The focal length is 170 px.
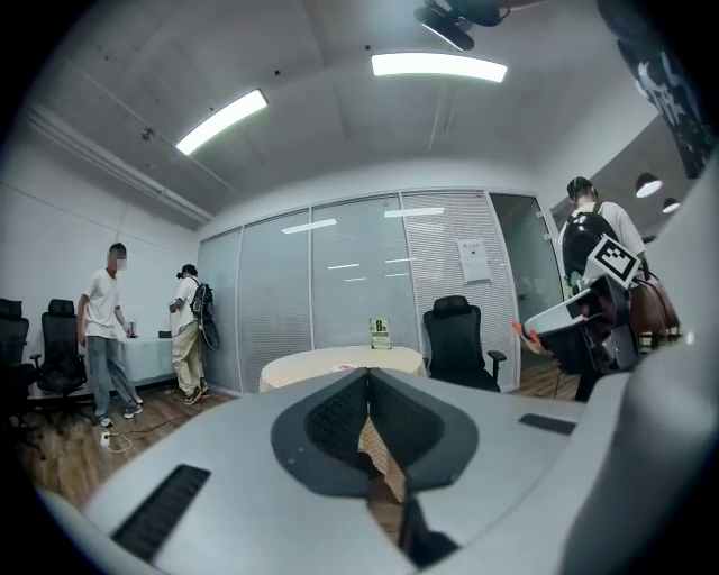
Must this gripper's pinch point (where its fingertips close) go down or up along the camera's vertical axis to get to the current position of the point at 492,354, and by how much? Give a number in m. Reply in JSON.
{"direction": "down", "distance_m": 0.437}

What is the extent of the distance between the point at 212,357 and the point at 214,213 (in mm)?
2393

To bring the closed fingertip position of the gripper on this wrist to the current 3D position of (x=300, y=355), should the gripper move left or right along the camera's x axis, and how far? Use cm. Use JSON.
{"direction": "left", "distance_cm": 48.8}

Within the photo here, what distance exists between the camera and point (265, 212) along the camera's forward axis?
209.9 cm

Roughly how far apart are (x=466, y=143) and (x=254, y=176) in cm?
340.2

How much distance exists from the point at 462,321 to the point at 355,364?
1055 mm

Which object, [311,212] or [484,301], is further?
[311,212]

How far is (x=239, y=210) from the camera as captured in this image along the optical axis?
2191mm

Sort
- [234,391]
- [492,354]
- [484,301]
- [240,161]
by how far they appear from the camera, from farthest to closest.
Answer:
1. [240,161]
2. [234,391]
3. [484,301]
4. [492,354]

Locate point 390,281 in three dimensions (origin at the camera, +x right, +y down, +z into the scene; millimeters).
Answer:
(294, -50, 1723)

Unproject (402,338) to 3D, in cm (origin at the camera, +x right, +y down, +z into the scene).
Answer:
(40.6, 52.1, 161.4)

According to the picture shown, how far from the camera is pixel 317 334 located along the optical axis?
1736 millimetres

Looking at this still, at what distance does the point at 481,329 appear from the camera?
1515 millimetres

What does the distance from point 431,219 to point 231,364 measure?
122.26 inches

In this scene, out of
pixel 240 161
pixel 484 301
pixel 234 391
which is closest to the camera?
pixel 484 301

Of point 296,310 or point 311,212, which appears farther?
point 311,212

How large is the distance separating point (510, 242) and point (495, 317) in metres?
0.935

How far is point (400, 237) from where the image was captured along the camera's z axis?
1785mm

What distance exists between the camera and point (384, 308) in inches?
66.43

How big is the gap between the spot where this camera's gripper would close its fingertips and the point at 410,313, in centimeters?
162.3

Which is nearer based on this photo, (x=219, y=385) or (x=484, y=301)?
(x=484, y=301)

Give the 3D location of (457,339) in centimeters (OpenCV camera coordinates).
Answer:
(86.1, 48.2, 136.6)

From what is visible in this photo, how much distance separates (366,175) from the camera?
1.967m

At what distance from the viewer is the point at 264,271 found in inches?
76.86

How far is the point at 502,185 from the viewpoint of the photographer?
1.698 meters

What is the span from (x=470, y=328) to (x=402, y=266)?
0.886 meters

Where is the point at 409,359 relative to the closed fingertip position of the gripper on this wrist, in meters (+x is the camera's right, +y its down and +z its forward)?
(0.271, 0.379, 0.816)
